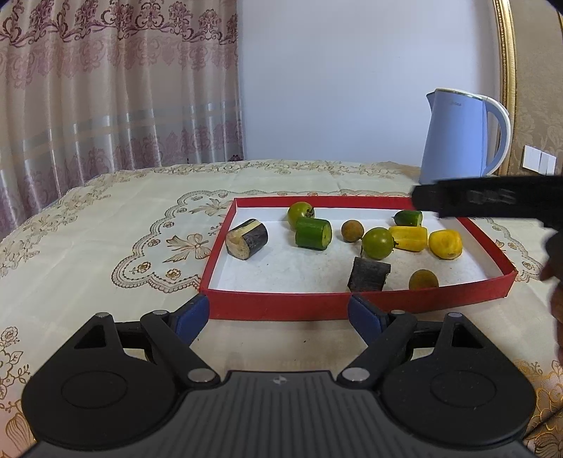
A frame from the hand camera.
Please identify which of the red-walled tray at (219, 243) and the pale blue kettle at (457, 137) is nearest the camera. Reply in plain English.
It's the red-walled tray.
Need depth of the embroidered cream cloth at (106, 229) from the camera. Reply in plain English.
Depth: 35.3 centimetres.
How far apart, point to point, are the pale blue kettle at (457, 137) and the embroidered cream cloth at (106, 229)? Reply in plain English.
Looks like 66.4 centimetres.
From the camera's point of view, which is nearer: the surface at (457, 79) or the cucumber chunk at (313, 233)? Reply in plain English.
That's the cucumber chunk at (313, 233).
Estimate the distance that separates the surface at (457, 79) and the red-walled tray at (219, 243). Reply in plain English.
~111.6 centimetres
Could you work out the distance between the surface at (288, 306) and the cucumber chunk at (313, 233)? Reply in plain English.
Around 10.6 centimetres.
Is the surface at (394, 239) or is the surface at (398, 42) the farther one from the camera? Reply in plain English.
That would be the surface at (398, 42).
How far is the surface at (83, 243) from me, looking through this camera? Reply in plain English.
Estimated at 31.3 centimetres.
